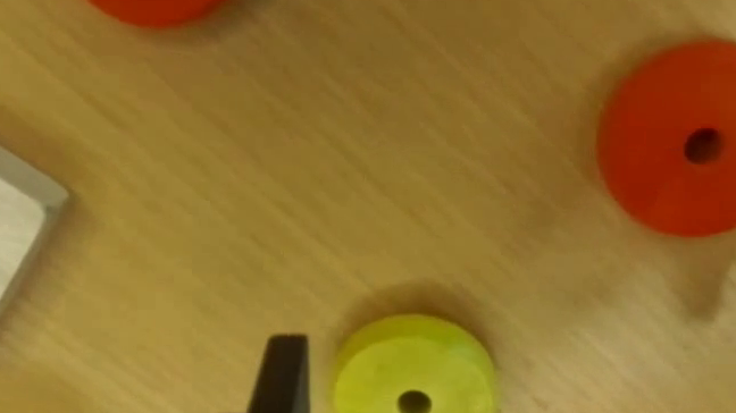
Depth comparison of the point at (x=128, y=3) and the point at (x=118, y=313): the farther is the point at (x=118, y=313).
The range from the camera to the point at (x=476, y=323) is 18.3 centimeters.
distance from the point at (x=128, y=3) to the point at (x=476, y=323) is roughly 9.7 centimeters
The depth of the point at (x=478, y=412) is 18.1 centimeters.
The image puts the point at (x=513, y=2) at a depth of 15.8 centimeters.
